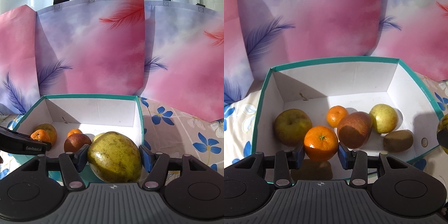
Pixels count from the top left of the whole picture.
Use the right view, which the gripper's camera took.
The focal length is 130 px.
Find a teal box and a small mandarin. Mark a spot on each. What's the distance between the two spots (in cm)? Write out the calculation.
Teal box: at (354, 59), depth ~ 23.6 cm
Small mandarin: at (336, 116), depth ~ 23.8 cm
Offset across the image ~ 11.9 cm
Depth offset = 23.8 - 23.6 = 0.2 cm
Straight-line distance = sqrt(offset across the image**2 + depth offset**2) = sqrt(11.9**2 + 0.2**2) = 11.9 cm
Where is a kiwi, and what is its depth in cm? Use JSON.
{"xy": [398, 140], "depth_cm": 20.3}
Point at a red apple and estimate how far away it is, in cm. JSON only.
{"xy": [354, 131], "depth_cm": 19.4}
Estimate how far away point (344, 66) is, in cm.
24.7
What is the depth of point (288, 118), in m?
0.21
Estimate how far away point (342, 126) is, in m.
0.21
